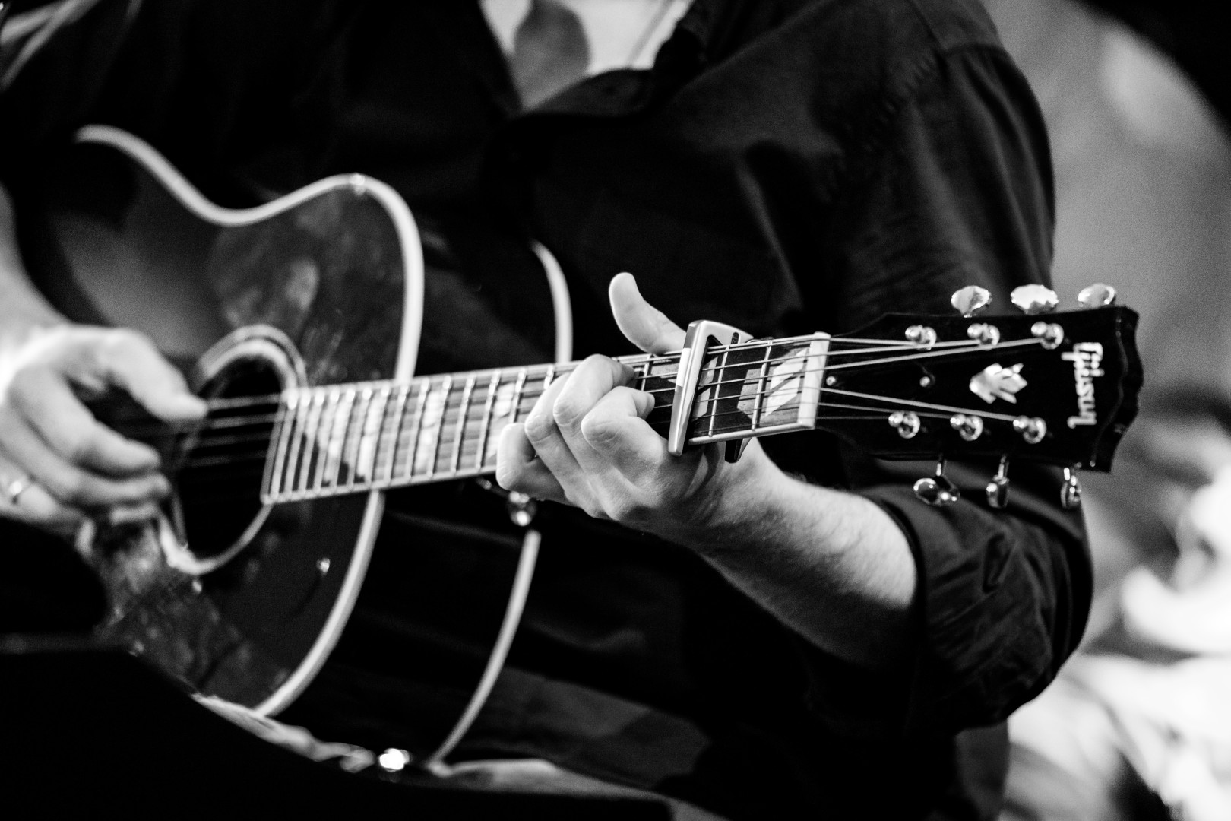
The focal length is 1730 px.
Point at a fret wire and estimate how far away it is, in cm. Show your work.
Location: (280, 449)
Edges: (271, 496), (292, 393)
Size in pixels = sqrt((292 - 271)**2 + (496 - 393)**2) = 105 px
Physical size ~ 5.4 cm
Depth = focal length * physical size / size in pixels = 1730 * 5.4 / 105 = 89.0 cm
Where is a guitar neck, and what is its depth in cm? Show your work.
Location: (504, 397)
Edges: (267, 455), (819, 377)
Size in pixels = sqrt((819 - 267)**2 + (455 - 377)**2) = 557 px
Physical size ~ 25.8 cm
Depth = focal length * physical size / size in pixels = 1730 * 25.8 / 557 = 80.1 cm
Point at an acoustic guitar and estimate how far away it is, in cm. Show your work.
Location: (384, 427)
Edges: (126, 427), (1134, 384)
Size in pixels = sqrt((1134 - 126)**2 + (427 - 384)**2) = 1009 px
Physical size ~ 50.8 cm
Depth = focal length * physical size / size in pixels = 1730 * 50.8 / 1009 = 87.1 cm
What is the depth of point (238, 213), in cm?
99.0
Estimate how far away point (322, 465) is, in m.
0.861
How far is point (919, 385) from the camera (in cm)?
66.5
